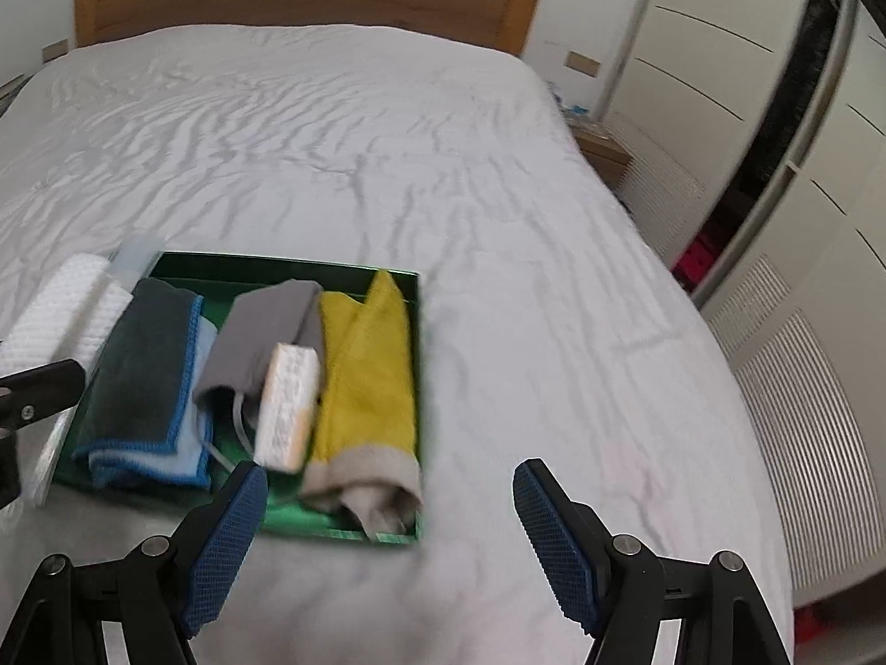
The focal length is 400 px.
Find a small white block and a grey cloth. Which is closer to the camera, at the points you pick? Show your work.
Small white block: at (288, 410), depth ≈ 17.8 cm
Grey cloth: at (262, 333), depth ≈ 20.8 cm
Depths: 17.8 < 20.8
Answer: small white block
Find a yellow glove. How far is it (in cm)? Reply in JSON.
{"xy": [365, 371], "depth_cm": 20.2}
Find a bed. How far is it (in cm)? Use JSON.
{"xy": [320, 146], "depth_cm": 44.8}
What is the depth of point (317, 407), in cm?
19.2
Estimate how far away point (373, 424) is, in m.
0.185
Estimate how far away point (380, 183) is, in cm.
40.4
